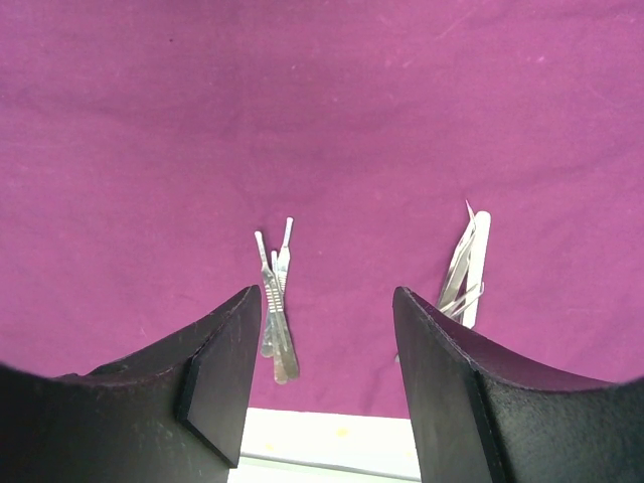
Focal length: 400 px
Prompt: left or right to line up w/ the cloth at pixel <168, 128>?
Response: Left.

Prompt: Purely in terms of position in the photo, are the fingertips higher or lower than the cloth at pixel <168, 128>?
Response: Lower.

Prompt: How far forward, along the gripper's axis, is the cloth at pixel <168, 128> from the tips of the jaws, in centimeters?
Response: Roughly 14.0 centimeters.

